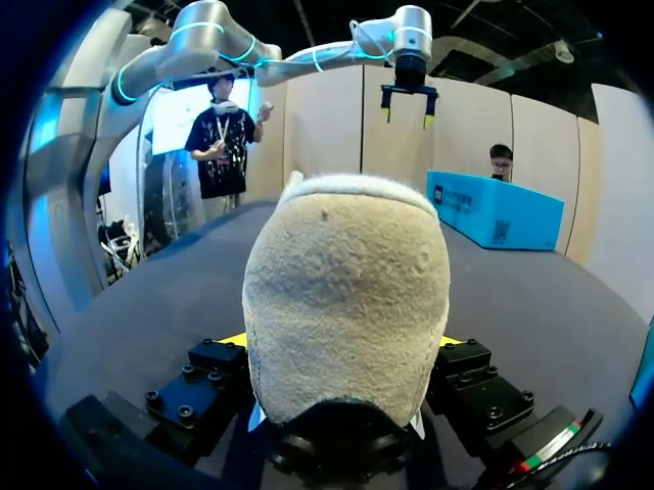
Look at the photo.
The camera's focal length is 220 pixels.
**Question:** Tell which is farther away: the spot at (189, 298) or the spot at (174, 339).
**Answer:** the spot at (189, 298)

**Question:** how far away is the spot at (164, 302) from the camera in this shot
**Answer:** 0.18 m

**Question:** depth of the spot at (344, 133)
**Answer:** 1.49 m

**Question:** what depth is the spot at (316, 109) at
**Answer:** 1.52 m

**Question:** how far is the spot at (189, 298) from the spot at (164, 302) in real life
**Answer:** 0.04 m

**Question:** Work out how far the spot at (195, 106) is from the spot at (332, 86).
**Answer:** 1.29 m

**Question:** How far off is the spot at (332, 86) from whoever took this picture?
**Answer:** 1.37 m

**Question:** What's the camera's distance to the spot at (195, 106)?
**Answer:** 1.32 m

